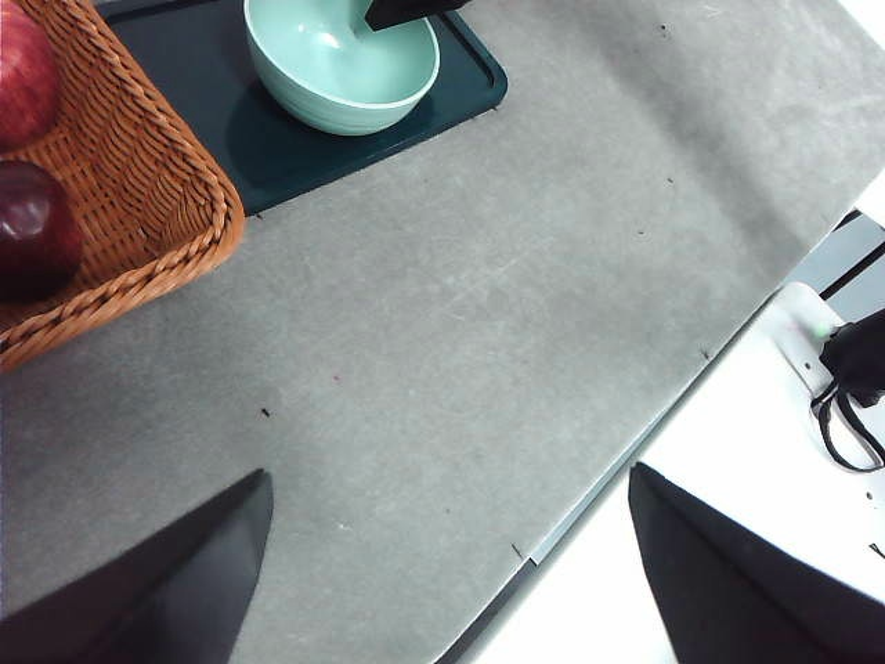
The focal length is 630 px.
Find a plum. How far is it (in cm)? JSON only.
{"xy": [31, 228], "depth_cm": 27.1}
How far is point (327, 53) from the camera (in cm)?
44.9
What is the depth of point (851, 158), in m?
0.667
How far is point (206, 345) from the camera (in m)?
0.340
